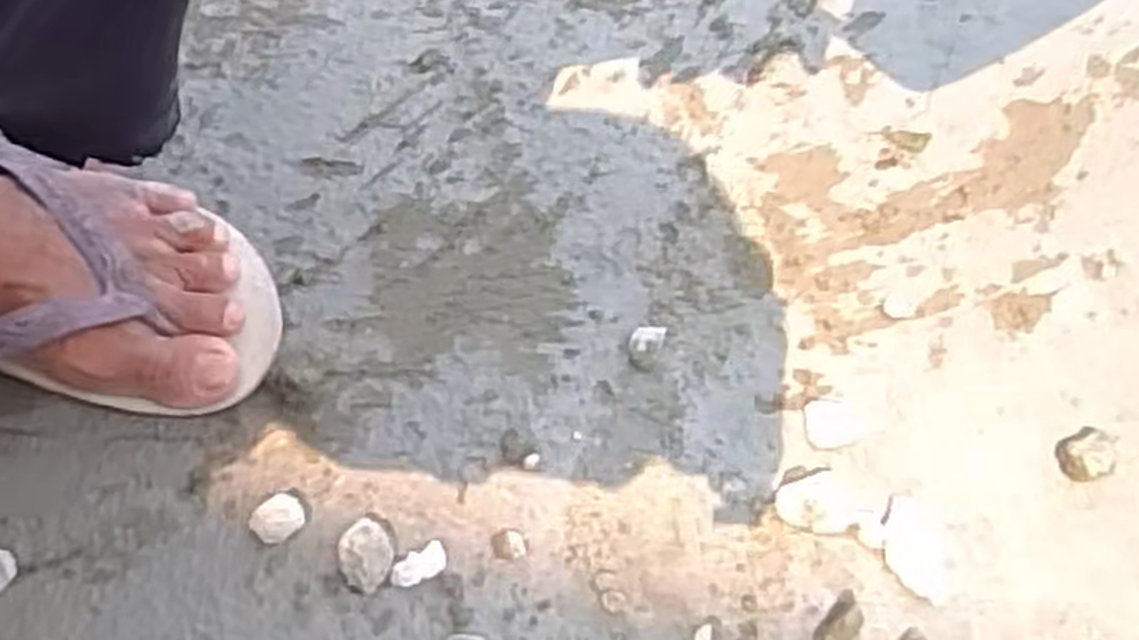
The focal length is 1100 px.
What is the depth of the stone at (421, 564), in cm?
44.9
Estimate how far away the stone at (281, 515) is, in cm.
45.5
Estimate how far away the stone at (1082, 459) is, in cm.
44.8
